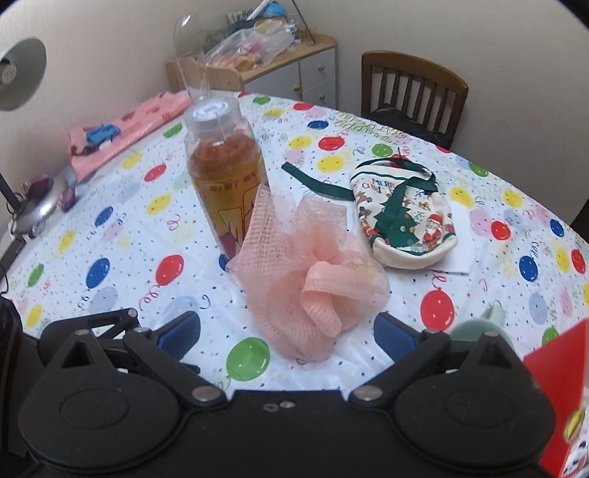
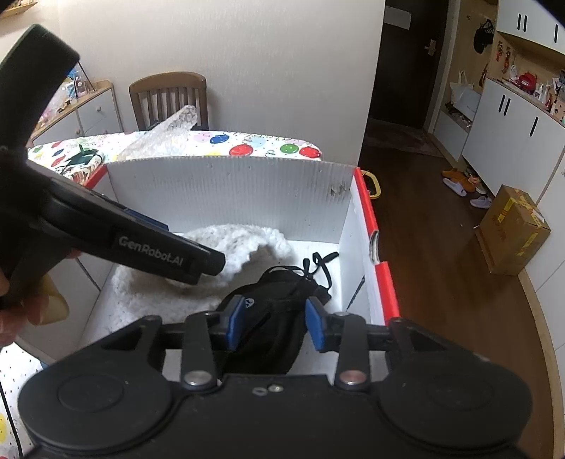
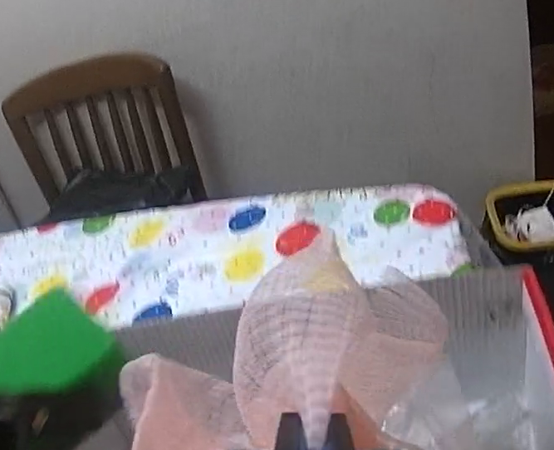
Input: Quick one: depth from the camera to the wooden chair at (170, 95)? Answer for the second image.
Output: 40.9 in
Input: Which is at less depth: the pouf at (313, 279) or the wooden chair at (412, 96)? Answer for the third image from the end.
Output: The pouf
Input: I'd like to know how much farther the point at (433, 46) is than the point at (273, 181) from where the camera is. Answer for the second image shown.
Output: 58.5 in
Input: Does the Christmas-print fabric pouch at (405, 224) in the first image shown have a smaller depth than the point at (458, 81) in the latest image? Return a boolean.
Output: True
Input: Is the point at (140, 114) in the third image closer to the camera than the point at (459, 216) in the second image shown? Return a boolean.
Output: True
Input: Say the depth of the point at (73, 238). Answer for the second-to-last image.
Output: 3.0 in
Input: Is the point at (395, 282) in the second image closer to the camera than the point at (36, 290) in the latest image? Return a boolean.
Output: False
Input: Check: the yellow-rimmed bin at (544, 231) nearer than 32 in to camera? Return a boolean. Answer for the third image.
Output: False
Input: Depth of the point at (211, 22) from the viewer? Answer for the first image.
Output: 27.4 in
